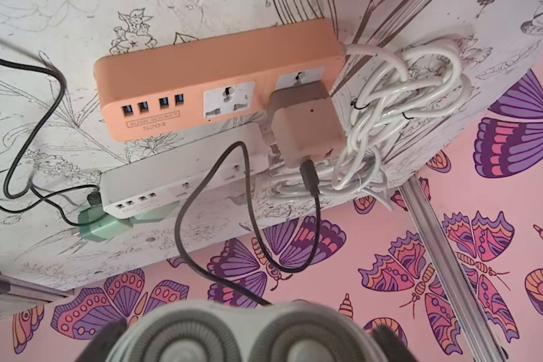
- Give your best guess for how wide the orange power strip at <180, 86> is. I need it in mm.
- approximately 53 mm
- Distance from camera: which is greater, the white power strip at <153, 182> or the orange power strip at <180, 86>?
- the white power strip
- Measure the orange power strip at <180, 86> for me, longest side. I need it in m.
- approximately 0.154 m
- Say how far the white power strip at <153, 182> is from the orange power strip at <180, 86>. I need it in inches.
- approximately 5.9 in
